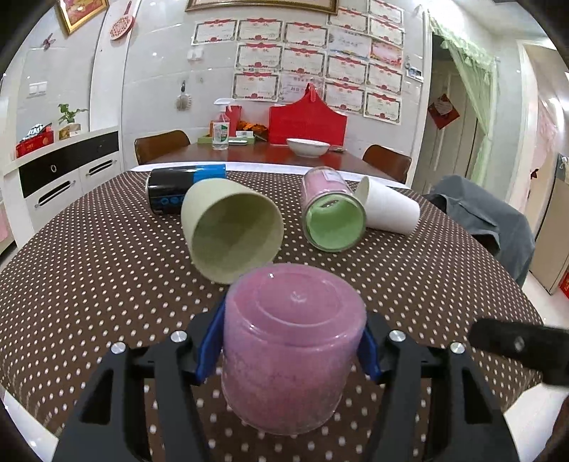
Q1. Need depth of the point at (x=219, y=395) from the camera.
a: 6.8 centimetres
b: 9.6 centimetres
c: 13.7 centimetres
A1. b: 9.6 centimetres

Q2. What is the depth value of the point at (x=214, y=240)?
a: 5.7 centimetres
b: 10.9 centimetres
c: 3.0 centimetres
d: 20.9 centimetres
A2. d: 20.9 centimetres

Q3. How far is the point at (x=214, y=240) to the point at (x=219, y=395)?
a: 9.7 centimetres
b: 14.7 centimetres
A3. b: 14.7 centimetres

